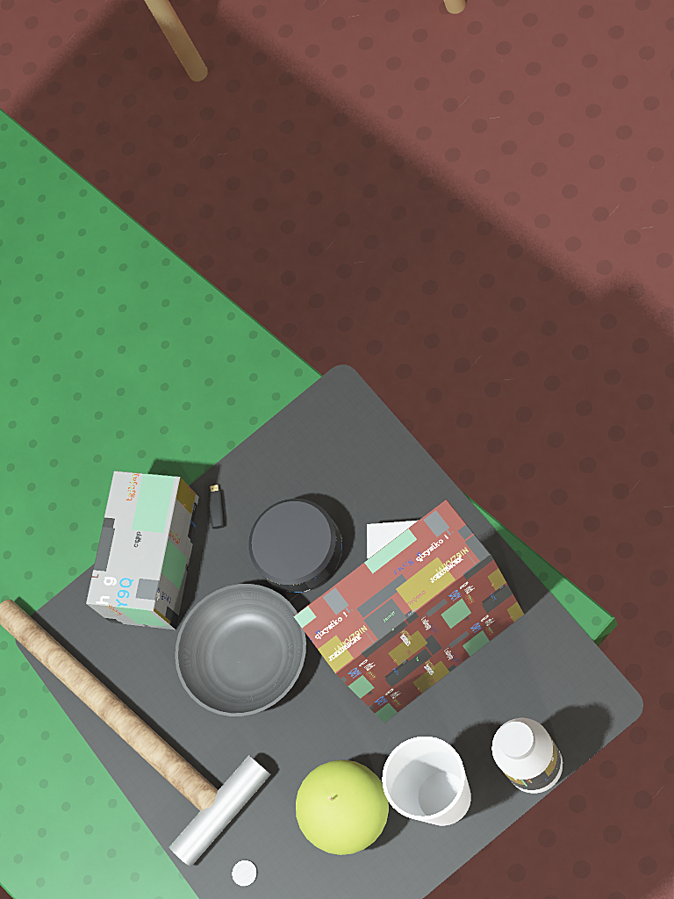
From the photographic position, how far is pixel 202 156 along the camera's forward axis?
2850 millimetres

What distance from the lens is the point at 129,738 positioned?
6.170ft

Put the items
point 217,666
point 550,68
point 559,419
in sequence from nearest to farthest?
point 217,666 < point 559,419 < point 550,68

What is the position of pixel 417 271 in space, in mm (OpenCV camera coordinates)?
(108, -238, 2711)

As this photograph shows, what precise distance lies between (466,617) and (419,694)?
11.9 centimetres

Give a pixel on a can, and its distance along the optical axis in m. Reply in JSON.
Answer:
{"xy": [295, 545], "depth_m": 1.894}

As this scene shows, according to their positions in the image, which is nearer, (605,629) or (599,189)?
(605,629)

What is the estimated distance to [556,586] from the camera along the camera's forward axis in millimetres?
1860

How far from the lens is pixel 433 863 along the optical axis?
179.9cm

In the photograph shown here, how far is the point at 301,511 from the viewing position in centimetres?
190.5

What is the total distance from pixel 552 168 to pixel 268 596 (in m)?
1.031

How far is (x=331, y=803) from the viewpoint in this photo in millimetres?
1760

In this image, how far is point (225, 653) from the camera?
1907 mm

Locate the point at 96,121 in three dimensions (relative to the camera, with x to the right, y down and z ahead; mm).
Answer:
(-347, -472, 2912)

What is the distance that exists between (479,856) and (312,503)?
707 mm

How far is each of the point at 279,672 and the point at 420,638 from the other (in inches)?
7.92

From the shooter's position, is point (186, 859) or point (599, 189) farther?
point (599, 189)

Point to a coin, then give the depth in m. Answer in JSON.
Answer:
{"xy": [244, 873], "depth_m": 1.834}

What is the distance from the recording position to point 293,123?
2834 mm
